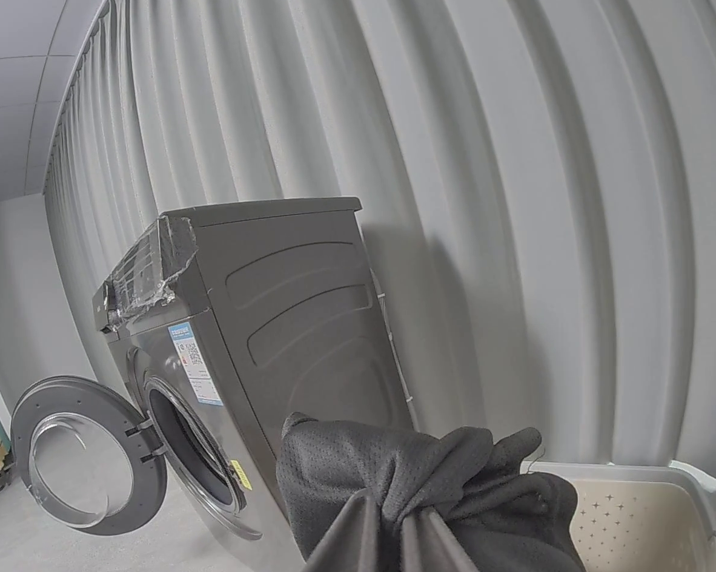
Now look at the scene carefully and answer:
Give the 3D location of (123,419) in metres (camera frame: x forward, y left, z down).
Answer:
(0.619, 0.571, 0.301)

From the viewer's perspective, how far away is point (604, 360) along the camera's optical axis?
570mm

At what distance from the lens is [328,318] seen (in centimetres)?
52.9

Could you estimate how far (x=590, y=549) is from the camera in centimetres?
33.9

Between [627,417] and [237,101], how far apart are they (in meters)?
1.453

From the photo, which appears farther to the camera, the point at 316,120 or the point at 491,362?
the point at 316,120

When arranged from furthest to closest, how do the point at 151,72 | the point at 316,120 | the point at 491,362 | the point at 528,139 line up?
the point at 151,72
the point at 316,120
the point at 491,362
the point at 528,139

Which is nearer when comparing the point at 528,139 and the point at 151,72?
the point at 528,139

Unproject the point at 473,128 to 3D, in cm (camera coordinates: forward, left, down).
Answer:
(65.2, -25.2, -36.2)

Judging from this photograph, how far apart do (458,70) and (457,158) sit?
0.210 metres

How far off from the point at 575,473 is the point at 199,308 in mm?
588

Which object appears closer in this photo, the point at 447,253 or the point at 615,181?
the point at 615,181

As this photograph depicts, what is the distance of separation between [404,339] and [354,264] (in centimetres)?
29.1

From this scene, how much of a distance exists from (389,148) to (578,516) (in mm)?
878

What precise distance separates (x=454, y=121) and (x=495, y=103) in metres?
0.099

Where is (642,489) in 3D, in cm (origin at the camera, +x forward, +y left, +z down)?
(29.3, -41.9, 28.9)

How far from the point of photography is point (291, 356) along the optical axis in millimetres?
447

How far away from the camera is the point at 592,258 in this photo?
0.543m

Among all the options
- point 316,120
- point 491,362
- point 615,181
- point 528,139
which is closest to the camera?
point 615,181

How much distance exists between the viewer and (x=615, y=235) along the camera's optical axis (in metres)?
0.522

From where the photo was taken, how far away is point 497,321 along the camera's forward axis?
697 millimetres

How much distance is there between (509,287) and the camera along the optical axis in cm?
69.6

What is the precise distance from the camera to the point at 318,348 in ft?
1.631
